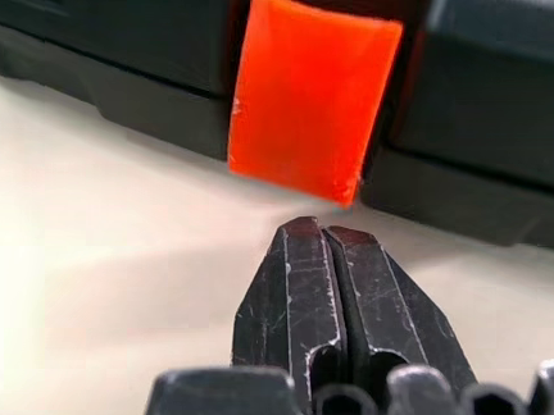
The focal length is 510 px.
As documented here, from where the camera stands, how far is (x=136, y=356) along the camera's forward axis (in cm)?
10.9

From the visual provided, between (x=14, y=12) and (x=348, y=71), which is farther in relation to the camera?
(x=14, y=12)

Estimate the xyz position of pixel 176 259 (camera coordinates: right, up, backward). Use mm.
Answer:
(-24, -12, -121)

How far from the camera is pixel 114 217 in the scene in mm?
127

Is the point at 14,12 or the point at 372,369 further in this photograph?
the point at 14,12

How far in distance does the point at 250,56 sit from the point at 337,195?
0.100 ft

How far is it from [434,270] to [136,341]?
7.0 centimetres

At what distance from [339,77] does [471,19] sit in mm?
23

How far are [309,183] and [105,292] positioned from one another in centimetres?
5.4

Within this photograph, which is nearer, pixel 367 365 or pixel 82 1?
pixel 367 365

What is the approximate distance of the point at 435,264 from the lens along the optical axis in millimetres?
121

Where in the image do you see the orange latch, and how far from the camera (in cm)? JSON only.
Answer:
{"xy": [314, 94], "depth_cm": 9.0}

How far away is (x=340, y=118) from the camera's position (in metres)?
0.091

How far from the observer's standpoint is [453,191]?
0.367 ft

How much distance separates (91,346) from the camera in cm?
11.0

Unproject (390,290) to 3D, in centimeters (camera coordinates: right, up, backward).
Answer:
(1.6, -1.1, -7.0)

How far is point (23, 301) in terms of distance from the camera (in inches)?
4.54

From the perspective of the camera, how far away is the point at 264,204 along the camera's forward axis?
0.129 metres
